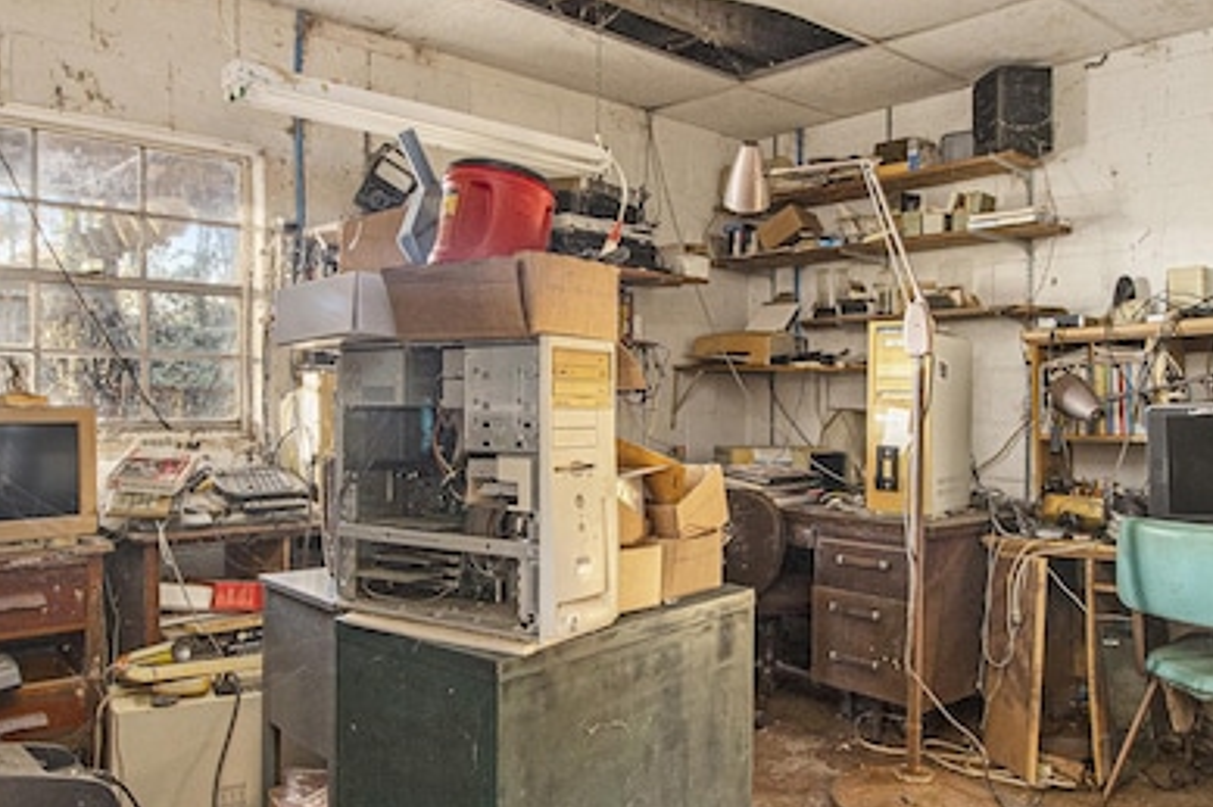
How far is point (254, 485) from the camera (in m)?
3.32
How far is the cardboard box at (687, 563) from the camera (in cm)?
204.1
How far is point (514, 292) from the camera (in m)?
1.68
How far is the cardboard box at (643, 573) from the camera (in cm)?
190.7
